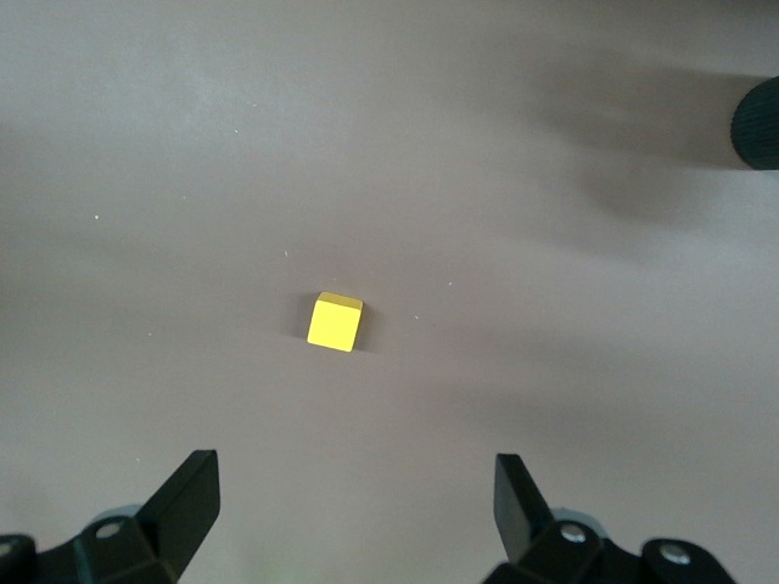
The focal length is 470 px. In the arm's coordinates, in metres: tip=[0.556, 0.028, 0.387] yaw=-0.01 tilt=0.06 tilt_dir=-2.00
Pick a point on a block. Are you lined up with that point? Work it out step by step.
Block: pixel (335, 321)
Spot straight below the gripper: (387, 288)
Error right in the picture ~ -0.056 m
Error up in the picture ~ -0.029 m
Picture right, in the arm's axes = (cos(yaw), sin(yaw)) = (cos(-0.01), sin(-0.01)) = (1.000, -0.010)
Picture up, in the arm's axes = (-sin(yaw), cos(yaw)) = (0.010, 1.000)
Move = error right * picture right + error up * picture up = -0.056 * (1.000, -0.010) + (-0.029) * (0.010, 1.000) = (-0.056, -0.028) m
Goal = tip + move = (0.556, 0.028) + (-0.056, -0.028) = (0.500, 0.000) m
Distance to move = sqrt((-0.056)**2 + (-0.028)**2) = 0.063 m
Lined up (within 0.02 m)? 0.063 >= 0.02, so no
